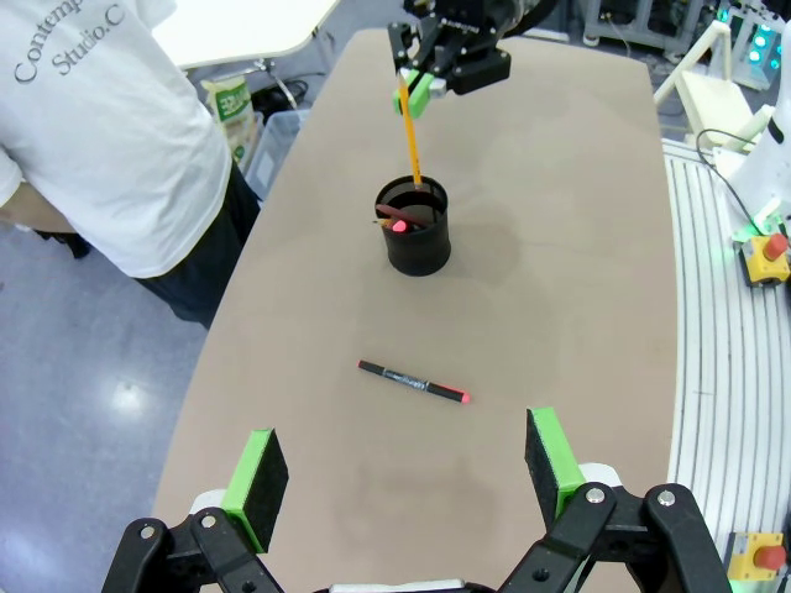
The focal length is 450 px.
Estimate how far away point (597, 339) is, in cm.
50.6
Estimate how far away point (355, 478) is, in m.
0.478
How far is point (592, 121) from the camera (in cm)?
64.6
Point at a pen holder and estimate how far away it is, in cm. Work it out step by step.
Location: (418, 252)
Edges: (405, 176), (429, 274)
Apparent size = sqrt((429 - 405)**2 + (274 - 176)**2) = 101 px
Physical size ~ 12.4 cm
Depth = focal length * physical size / apparent size = 450 * 12.4 / 101 = 55.2 cm
